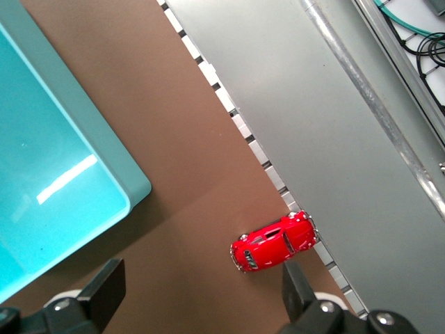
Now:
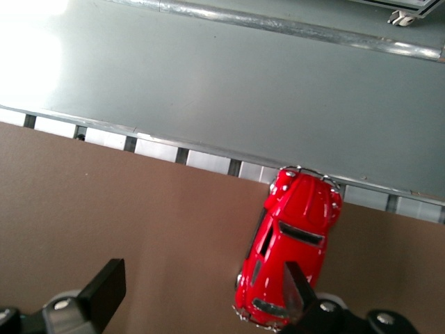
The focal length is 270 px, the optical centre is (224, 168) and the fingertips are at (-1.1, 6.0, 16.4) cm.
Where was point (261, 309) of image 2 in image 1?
[244, 256]
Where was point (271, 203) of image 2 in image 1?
[286, 220]
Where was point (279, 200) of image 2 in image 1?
[290, 222]
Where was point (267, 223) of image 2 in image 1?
[278, 226]
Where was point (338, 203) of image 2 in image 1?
[311, 244]
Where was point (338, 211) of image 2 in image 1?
[308, 248]
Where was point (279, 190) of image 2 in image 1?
[294, 219]
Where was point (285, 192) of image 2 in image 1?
[296, 222]
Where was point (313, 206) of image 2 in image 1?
[301, 237]
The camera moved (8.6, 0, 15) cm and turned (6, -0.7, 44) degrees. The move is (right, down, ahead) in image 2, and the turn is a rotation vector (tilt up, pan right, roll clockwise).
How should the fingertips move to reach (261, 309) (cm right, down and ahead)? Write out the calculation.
In image 1: (244, 256)
Lens distortion: small
Without the rotation = (244, 256) rotated by (-6, 0.7, -44) degrees = (316, 244)
Parallax in y = 244 − 309 = -65 px
Pixels from centre = 244 − 168 = 76 px
Depth = (focal length × move down − pixels from centre × move ahead) ÷ parallax = (270 × 0 − 76 × 15) ÷ (-65) = (0 − 1140) ÷ (-65) = -1140 ÷ (-65) = 17.5 cm
Right of the camera ≈ 2.4 cm
Down from the camera ≈ 9.3 cm
From the fingertips = (right, down, depth) − fingertips = (2.4, 9.3, 17.5) − (-1.1, 6.0, 16.4) = (3.5, 3.3, 1.1) cm
Would the fingertips close on that exact spot? no
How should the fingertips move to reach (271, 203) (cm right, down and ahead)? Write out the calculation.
In image 1: (286, 220)
Lens distortion: small
Without the rotation = (286, 220) rotated by (-6, 0.7, -44) degrees = (320, 187)
Parallax in x = 320 − 271 = 49 px
Pixels from centre = 320 − 224 = 96 px
Depth = (focal length × move right − pixels from centre × move ahead) ÷ parallax = (270 × 8.6 − 96 × 15) ÷ 49 = (2322 − 1440) ÷ 49 = 882 ÷ 49 = 18.0 cm
Right of the camera = (x − centre x) × depth ÷ focal length = (271 − 224) × 18.0 ÷ 270 = 3.1 cm
Down from the camera = (y − centre y) × depth ÷ focal length = (203 − 168) × 18.0 ÷ 270 = 2.3 cm
From the fingertips = (right, down, depth) − fingertips = (3.1, 2.3, 18.0) − (-1.1, 6.0, 16.4) = (4.2, -3.7, 1.6) cm
Would the fingertips close on that exact spot? no
